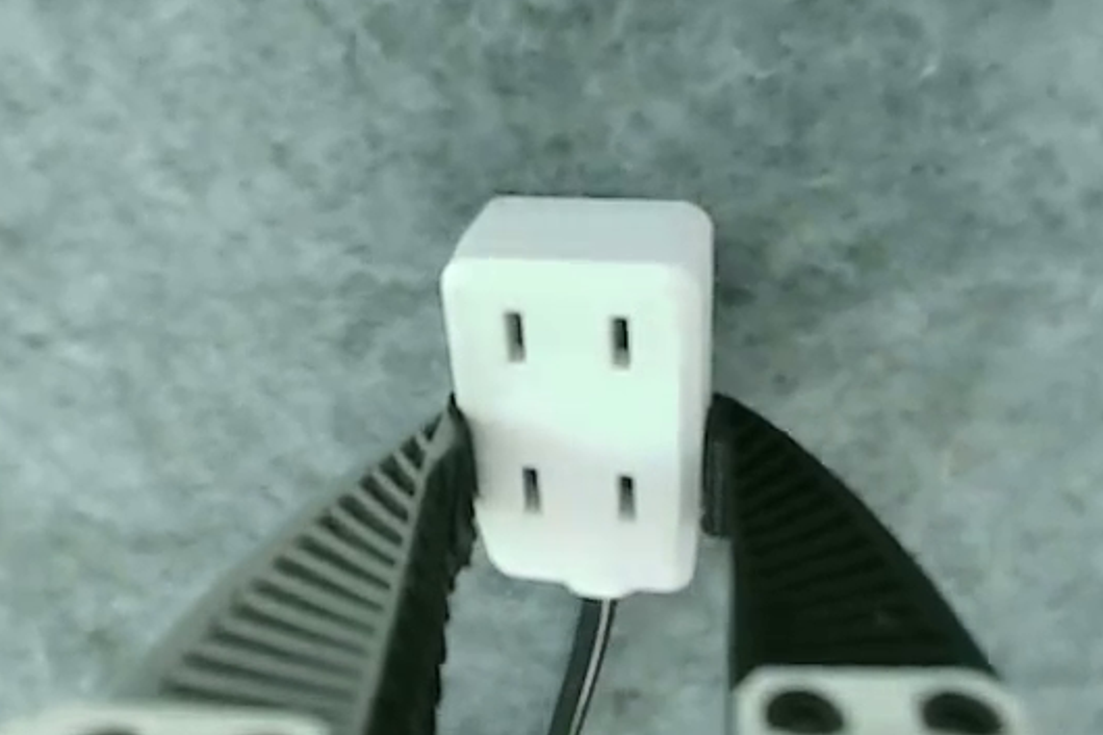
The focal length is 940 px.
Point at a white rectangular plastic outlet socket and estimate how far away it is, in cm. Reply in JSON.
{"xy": [577, 300], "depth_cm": 10.4}
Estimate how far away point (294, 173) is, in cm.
11.8
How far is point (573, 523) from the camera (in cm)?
11.6
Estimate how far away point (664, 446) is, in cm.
10.9
